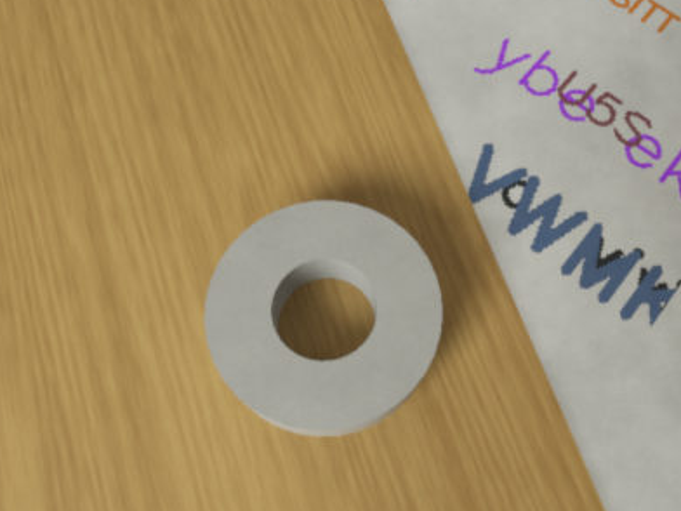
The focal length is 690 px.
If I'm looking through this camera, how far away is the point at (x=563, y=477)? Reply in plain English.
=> The range from the camera to the point at (x=563, y=477) is 20.8 cm.
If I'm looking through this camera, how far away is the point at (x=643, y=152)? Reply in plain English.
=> The range from the camera to the point at (x=643, y=152) is 24.6 cm.
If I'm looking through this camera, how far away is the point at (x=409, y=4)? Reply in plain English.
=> The range from the camera to the point at (x=409, y=4) is 27.1 cm.
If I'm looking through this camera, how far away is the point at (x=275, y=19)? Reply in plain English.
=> The range from the camera to the point at (x=275, y=19) is 26.8 cm.
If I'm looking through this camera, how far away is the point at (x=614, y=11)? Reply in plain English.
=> The range from the camera to the point at (x=614, y=11) is 26.8 cm.
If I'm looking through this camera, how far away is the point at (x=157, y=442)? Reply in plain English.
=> The range from the camera to the point at (x=157, y=442) is 21.5 cm.
